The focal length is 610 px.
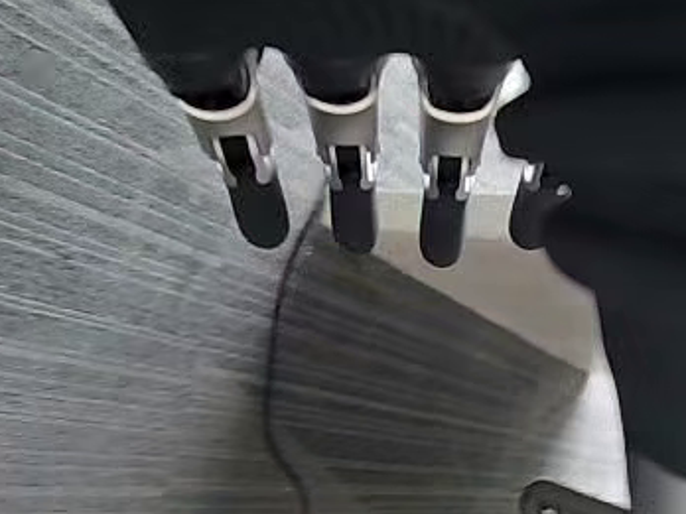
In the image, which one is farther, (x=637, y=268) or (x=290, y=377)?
(x=290, y=377)

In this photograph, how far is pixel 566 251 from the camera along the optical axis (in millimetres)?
62

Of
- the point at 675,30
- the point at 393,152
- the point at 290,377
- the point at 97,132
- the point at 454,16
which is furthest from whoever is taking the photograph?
the point at 393,152

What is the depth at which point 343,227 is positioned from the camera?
0.204 metres

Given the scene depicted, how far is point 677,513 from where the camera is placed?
58 mm

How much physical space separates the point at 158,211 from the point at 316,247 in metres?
0.234

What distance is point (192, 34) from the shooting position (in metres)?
0.079

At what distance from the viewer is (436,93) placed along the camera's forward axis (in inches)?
5.22

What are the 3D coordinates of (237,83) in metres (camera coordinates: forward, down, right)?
(0.137, -0.033, -0.020)

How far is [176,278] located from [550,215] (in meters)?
0.759

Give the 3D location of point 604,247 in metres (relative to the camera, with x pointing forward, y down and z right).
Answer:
(0.056, -0.001, 0.025)

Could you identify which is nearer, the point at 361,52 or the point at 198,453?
the point at 361,52

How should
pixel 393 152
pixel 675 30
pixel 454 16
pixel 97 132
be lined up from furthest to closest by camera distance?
pixel 393 152
pixel 97 132
pixel 454 16
pixel 675 30

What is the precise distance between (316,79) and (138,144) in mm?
665

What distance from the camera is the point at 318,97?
0.153m

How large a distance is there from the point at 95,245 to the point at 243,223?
594mm

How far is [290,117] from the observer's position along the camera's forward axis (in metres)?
0.904

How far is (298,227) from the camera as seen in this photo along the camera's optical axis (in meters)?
0.914

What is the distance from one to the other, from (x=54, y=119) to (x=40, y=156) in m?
0.041

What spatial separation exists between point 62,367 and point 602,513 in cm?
67.7

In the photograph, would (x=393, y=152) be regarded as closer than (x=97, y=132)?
No

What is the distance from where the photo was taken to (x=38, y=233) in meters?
0.695

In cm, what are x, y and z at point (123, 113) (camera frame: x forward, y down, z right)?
(75.6, -14.7, -23.1)
